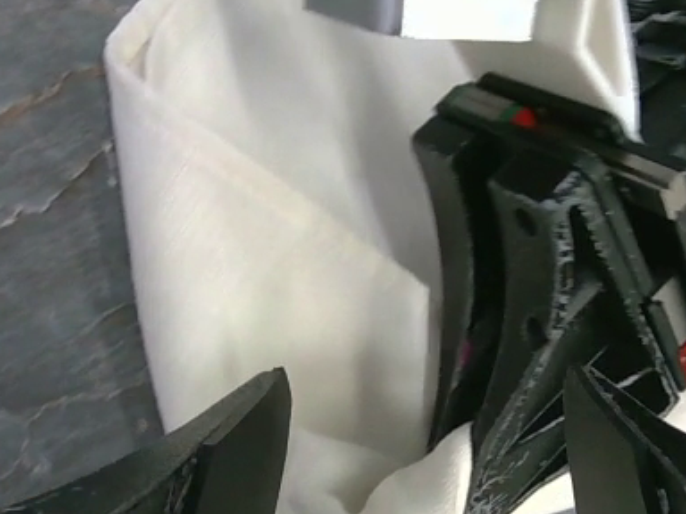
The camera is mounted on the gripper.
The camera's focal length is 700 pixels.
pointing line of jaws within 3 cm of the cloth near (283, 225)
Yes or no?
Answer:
no
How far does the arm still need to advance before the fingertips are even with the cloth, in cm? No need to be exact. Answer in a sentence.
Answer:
The forward offset of the cloth from the gripper's fingertips along the tool axis is 7 cm.
